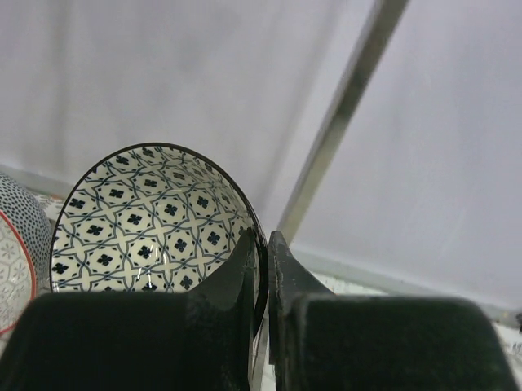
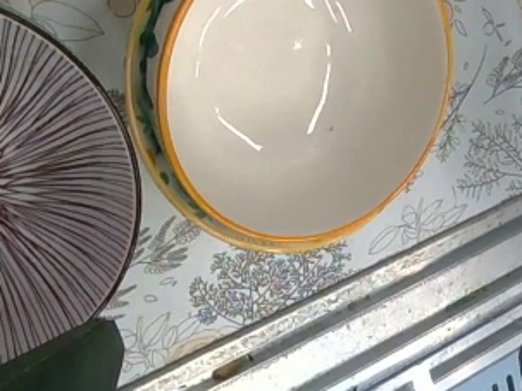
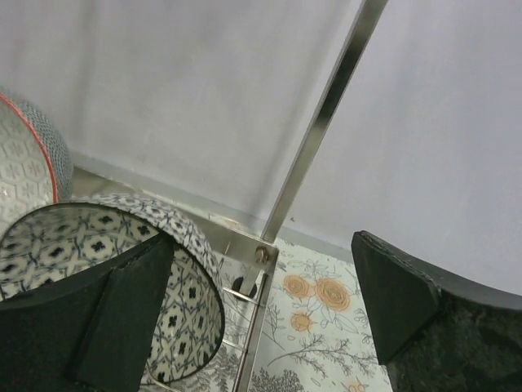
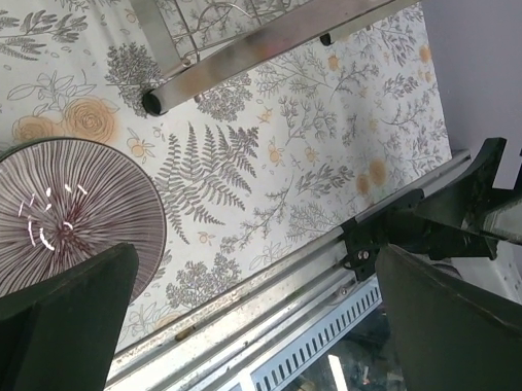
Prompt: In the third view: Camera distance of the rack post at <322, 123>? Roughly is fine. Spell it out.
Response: One hundred eighty-nine millimetres

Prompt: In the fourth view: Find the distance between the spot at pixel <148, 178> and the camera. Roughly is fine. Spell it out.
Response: Two hundred sixty-eight millimetres

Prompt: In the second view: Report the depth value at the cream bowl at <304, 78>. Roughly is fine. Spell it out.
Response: Two hundred sixty-nine millimetres

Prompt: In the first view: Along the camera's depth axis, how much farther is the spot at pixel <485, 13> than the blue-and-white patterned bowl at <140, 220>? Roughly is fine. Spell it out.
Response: Fifty-seven millimetres

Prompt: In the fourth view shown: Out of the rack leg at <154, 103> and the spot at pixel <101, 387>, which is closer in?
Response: The spot at pixel <101, 387>

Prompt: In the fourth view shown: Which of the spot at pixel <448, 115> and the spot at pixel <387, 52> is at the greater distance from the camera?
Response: The spot at pixel <448, 115>

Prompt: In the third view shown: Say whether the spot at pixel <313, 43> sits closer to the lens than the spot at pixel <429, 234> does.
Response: Yep

